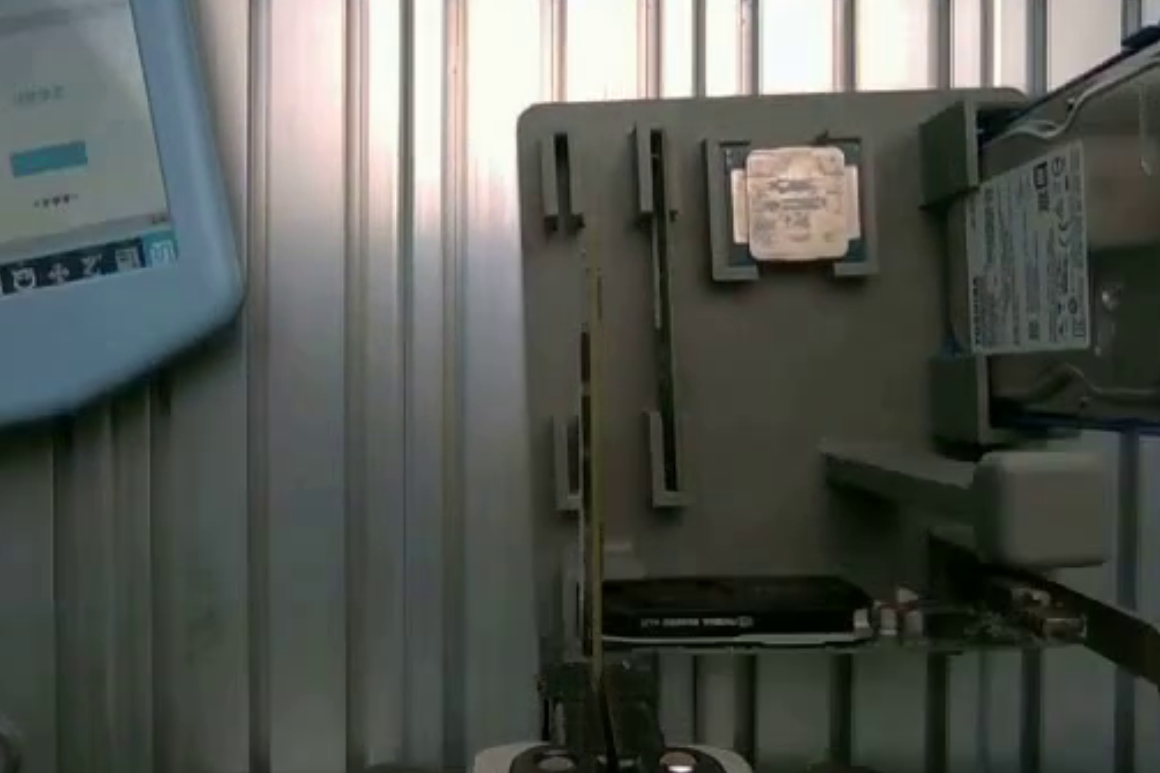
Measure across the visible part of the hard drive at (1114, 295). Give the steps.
Actual size ≈ 10.2 cm
Edges: (1112, 64), (1116, 424)
Size in the image = √((1116 - 1112)² + (424 - 64)²) = 360 px
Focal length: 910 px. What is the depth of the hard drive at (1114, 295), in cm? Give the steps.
Depth = focal length × actual size / size in the image = 910 × 10.2 / 360 = 25.8 cm
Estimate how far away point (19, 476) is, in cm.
36.5
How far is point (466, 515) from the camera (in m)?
0.367
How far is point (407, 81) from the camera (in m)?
0.370
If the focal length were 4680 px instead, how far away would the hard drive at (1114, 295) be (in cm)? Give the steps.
Depth = focal length × actual size / size in the image = 4680 × 10.2 / 360 = 132.6 cm
